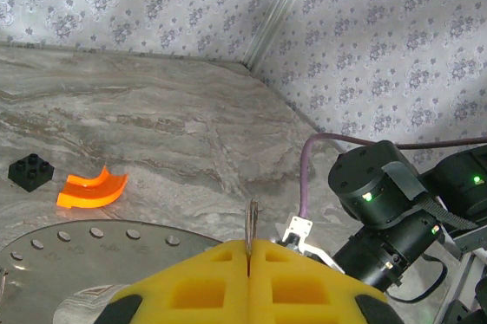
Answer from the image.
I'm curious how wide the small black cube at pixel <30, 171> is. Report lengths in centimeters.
Around 3.7 centimeters across.
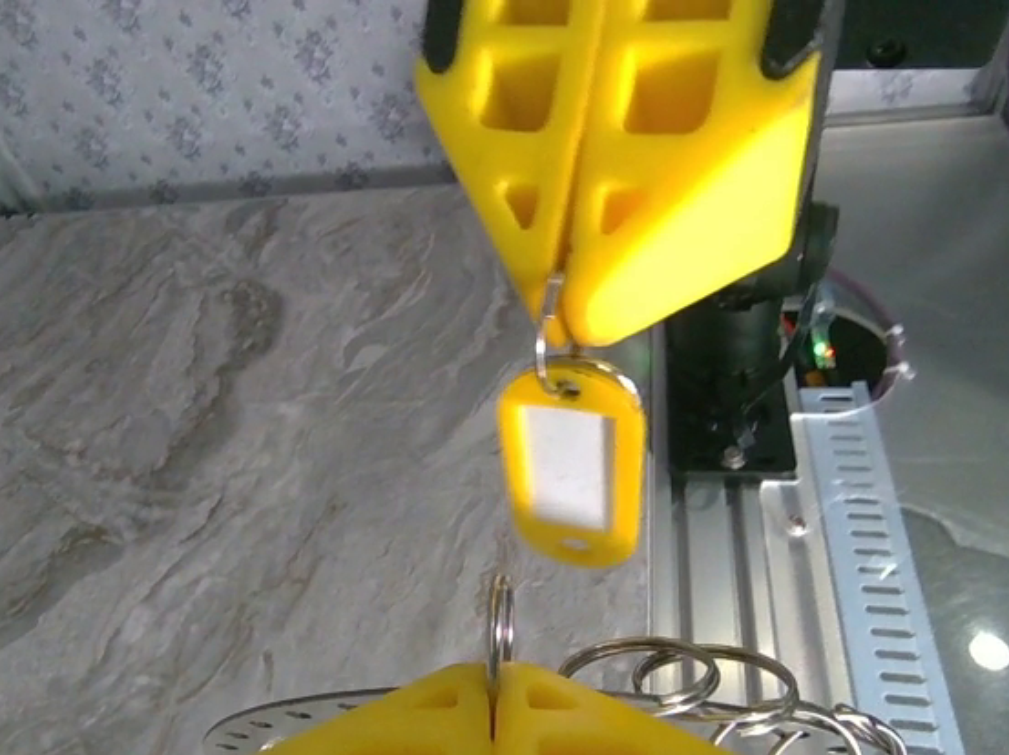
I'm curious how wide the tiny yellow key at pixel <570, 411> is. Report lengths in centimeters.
Around 2.1 centimeters across.
